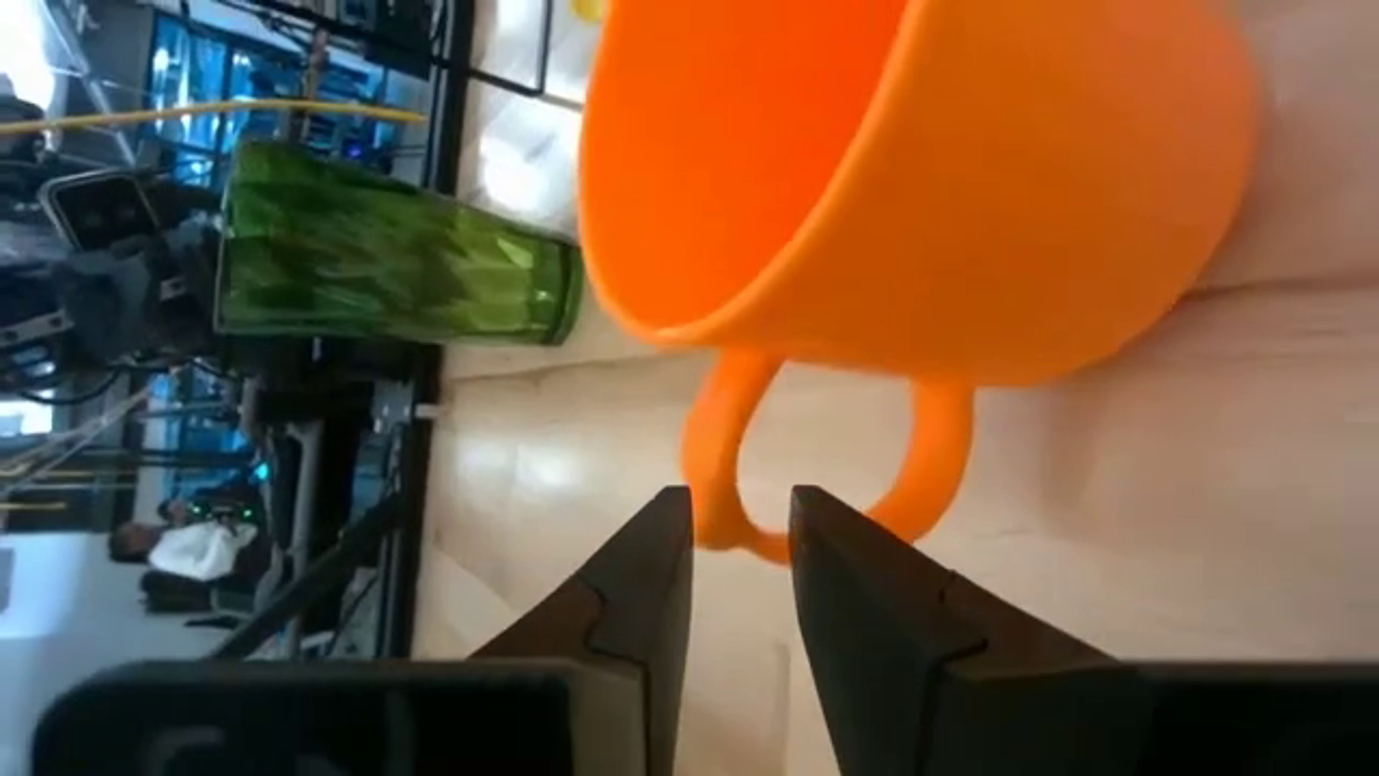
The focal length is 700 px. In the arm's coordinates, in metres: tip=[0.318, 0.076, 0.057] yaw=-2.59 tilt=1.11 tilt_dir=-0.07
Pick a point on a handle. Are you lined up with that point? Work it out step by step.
Handle: pixel (908, 509)
Where the gripper would land, going straight down: (947, 514)
Error right in the image ≈ -0.004 m
Error up in the image ≈ 0.000 m
Image right, in the arm's axes = (cos(yaw), sin(yaw)) = (cos(-2.59), sin(-2.59)) = (-0.852, -0.524)
Image up, in the arm's axes = (-sin(yaw), cos(yaw)) = (0.524, -0.852)
Move = error right × image right + error up × image up = -0.004 × (-0.852, -0.524) + 0.000 × (0.524, -0.852) = (0.003, 0.002) m
New position = tip + move = (0.318, 0.076) + (0.003, 0.002) = (0.321, 0.078) m
Distance to move = √(0.003² + 0.002²) = 0.004 m
Lined up (within 0.02 m)? 0.004 < 0.02, so yes
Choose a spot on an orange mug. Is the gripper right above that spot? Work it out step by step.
Orange mug: pixel (912, 190)
Where the gripper would land, going straight down: (947, 514)
Error right in the image ≈ 0.042 m, after correcting for the viewing angle (in raw pixels, the point is left of the landing spot)
Error up in the image ≈ 0.033 m
Image right, in the arm's axes = (cos(yaw), sin(yaw)) = (cos(-2.59), sin(-2.59)) = (-0.852, -0.524)
Image up, in the arm's axes = (-sin(yaw), cos(yaw)) = (0.524, -0.852)
Move = error right × image right + error up × image up = 0.042 × (-0.852, -0.524) + 0.033 × (0.524, -0.852) = (-0.018, -0.050) m
New position = tip + move = (0.318, 0.076) + (-0.018, -0.050) = (0.300, 0.026) m
Distance to move = √((-0.018)² + (-0.050)²) = 0.053 m
Lined up (within 0.02 m)? 0.053 ≥ 0.02, so no
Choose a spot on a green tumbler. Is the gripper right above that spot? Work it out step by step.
Green tumbler: pixel (360, 257)
Where the gripper would land, going straight down: (947, 514)
Error right in the image ≈ -0.233 m
Error up in the image ≈ 0.113 m
Image right, in the arm's axes = (cos(yaw), sin(yaw)) = (cos(-2.59), sin(-2.59)) = (-0.852, -0.524)
Image up, in the arm's axes = (-sin(yaw), cos(yaw)) = (0.524, -0.852)
Move = error right × image right + error up × image up = -0.233 × (-0.852, -0.524) + 0.113 × (0.524, -0.852) = (0.258, 0.026) m
New position = tip + move = (0.318, 0.076) + (0.258, 0.026) = (0.576, 0.102) m
Distance to move = √(0.258² + 0.026²) = 0.259 m
Lined up (within 0.02 m)? 0.259 ≥ 0.02, so no
